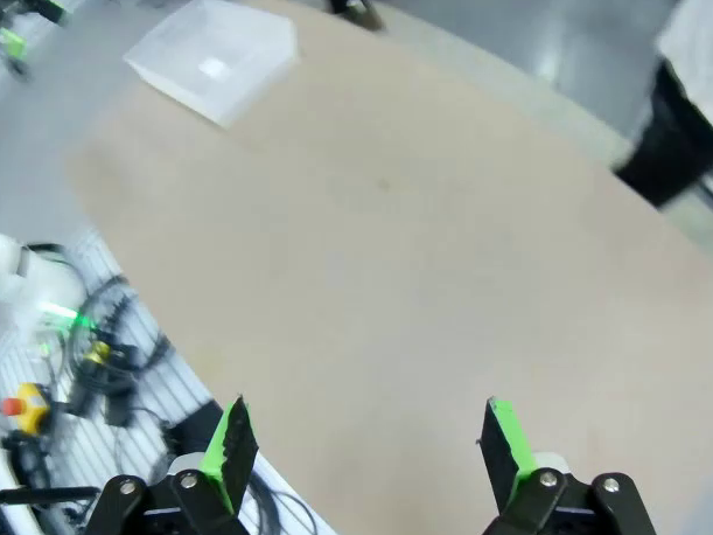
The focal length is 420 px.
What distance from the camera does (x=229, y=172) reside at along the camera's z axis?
2.026ft

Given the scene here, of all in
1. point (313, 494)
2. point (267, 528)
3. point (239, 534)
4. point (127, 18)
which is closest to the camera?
point (239, 534)

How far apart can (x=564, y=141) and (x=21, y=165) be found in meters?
2.90

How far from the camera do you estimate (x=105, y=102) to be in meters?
2.09

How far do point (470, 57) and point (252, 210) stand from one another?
1.71 meters

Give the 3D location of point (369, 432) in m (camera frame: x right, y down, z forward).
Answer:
(0.014, 0.184, 0.449)

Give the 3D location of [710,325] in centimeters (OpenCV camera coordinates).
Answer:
(47.5, 7.2, 42.4)

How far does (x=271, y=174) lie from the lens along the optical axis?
1.976 ft

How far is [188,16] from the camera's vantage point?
0.71 metres

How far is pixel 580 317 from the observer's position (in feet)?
1.51

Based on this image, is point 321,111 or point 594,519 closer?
point 594,519

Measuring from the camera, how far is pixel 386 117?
0.61 meters

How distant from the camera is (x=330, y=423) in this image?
1.510ft

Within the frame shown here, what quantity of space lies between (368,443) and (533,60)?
201.3 centimetres

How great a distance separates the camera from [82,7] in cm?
260.8

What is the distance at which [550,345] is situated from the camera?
0.46 metres

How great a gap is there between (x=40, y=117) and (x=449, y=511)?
318.4cm

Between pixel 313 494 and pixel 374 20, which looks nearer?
pixel 313 494

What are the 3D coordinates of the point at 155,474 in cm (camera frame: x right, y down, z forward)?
(-32.9, 33.3, 57.8)

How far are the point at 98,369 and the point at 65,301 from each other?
153 millimetres

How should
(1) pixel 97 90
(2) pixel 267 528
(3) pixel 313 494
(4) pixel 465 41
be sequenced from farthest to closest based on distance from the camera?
(1) pixel 97 90
(4) pixel 465 41
(2) pixel 267 528
(3) pixel 313 494

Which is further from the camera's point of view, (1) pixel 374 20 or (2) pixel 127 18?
(2) pixel 127 18

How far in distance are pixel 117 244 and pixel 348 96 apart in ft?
1.44
